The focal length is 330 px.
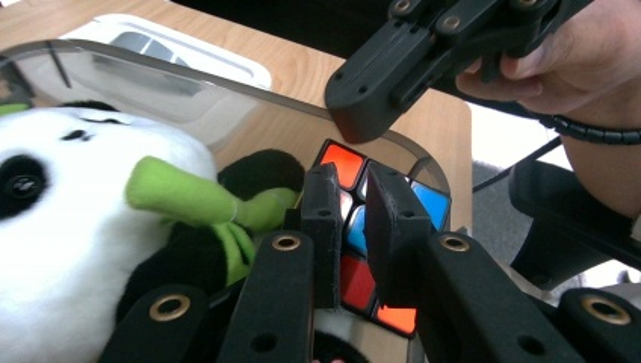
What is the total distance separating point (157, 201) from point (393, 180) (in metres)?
0.076

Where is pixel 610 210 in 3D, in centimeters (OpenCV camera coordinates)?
(28.2, 2.8, 31.7)

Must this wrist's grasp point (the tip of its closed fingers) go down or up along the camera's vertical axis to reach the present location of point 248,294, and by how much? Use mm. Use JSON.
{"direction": "down", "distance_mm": 18}

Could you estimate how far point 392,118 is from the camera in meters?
0.120

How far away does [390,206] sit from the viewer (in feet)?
0.273

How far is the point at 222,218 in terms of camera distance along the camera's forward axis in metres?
0.127

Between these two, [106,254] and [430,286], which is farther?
[106,254]

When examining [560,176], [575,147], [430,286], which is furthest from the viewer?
[560,176]

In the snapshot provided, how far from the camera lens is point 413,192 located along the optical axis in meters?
0.090

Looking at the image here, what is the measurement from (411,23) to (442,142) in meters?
0.282

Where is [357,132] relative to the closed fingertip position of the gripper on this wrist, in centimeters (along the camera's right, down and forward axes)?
(0.3, -1.9, 0.2)

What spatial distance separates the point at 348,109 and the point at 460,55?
0.045 metres

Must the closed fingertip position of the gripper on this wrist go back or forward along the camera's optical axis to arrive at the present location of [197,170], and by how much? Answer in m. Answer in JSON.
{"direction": "forward", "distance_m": 0.052}

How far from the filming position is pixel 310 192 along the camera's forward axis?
0.090 meters

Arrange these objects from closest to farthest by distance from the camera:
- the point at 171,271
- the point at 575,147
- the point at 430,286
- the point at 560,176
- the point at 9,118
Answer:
1. the point at 430,286
2. the point at 171,271
3. the point at 9,118
4. the point at 575,147
5. the point at 560,176

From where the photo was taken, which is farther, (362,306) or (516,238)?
(516,238)

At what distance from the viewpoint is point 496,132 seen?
124.8 cm

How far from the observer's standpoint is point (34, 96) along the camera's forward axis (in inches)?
6.89

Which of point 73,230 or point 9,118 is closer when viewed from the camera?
point 73,230

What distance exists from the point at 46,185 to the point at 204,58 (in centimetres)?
32.9

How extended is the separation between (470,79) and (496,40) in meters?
0.058

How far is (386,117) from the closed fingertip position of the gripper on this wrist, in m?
0.029

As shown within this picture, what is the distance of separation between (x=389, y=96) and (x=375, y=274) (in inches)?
2.32

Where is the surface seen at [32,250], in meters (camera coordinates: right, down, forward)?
(-0.098, 0.023, 0.111)

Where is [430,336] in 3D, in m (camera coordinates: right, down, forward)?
(0.025, 0.035, 0.074)

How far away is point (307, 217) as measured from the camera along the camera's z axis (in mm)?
78

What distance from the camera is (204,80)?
0.192 metres
